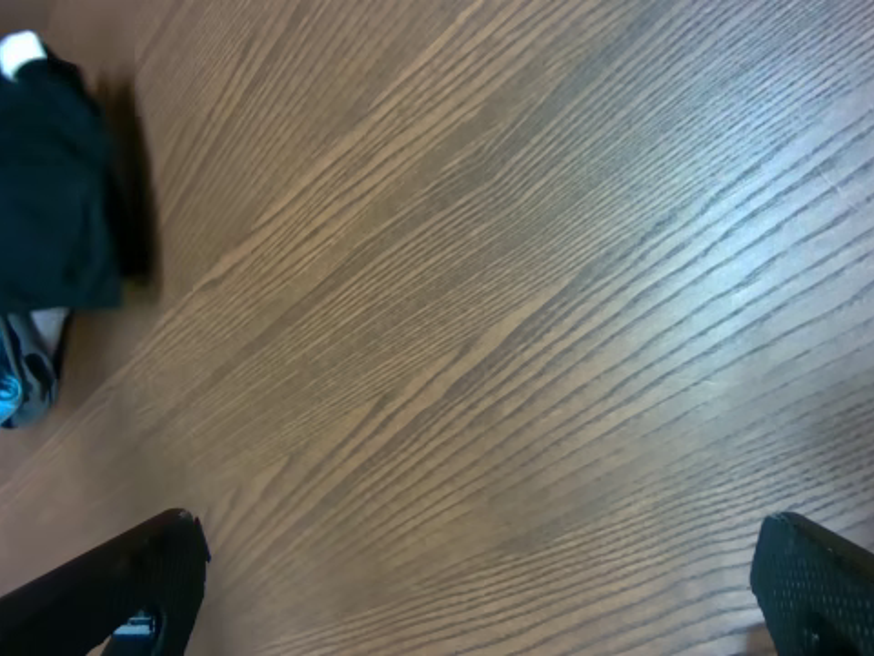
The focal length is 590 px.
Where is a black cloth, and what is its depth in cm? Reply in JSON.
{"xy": [8, 179], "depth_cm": 47.3}
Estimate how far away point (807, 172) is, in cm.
24.8
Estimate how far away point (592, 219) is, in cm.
30.1
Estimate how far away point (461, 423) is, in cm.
35.2
